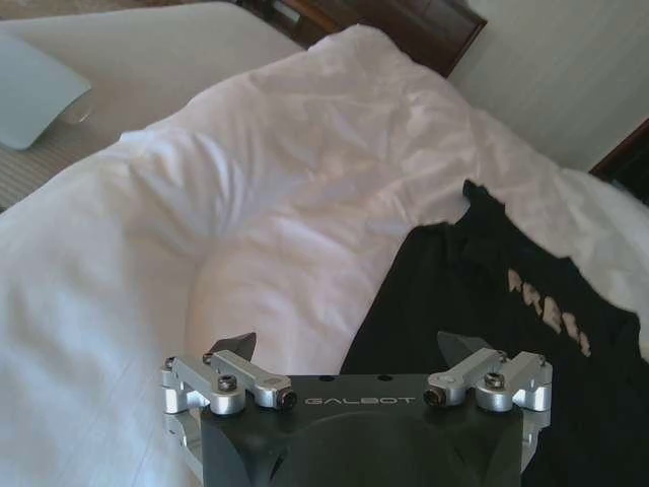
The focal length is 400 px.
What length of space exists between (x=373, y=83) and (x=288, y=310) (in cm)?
79.1

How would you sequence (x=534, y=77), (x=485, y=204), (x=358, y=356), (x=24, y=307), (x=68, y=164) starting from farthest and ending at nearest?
(x=534, y=77)
(x=485, y=204)
(x=68, y=164)
(x=358, y=356)
(x=24, y=307)

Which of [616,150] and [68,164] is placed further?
[616,150]

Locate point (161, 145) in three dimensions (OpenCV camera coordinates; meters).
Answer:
(-0.151, -0.096, 0.366)

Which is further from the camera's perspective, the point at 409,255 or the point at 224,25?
the point at 224,25

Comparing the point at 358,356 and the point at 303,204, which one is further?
the point at 303,204

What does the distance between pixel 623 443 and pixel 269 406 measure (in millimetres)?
521

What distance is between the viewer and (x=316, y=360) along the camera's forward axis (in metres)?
0.325

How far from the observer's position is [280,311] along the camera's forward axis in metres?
0.344

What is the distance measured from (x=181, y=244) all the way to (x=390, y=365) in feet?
0.675

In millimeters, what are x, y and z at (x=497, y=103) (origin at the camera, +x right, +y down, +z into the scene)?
(1424, -1211, 3310)

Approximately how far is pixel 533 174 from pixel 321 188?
3.072ft

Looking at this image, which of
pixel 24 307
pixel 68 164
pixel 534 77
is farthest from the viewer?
pixel 534 77

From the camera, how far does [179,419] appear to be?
0.155 m

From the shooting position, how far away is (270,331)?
32.8 centimetres

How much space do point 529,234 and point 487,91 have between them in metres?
2.955

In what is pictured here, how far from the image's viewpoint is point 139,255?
0.269 meters

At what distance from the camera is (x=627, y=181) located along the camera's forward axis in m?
3.180

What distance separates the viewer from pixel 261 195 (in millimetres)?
425

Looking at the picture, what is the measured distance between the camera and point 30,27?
0.734 metres

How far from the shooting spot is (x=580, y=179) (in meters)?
1.574

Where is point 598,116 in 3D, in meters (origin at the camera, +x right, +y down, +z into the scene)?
(2.190, -1.072, 3.188)

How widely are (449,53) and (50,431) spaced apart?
3.136 meters
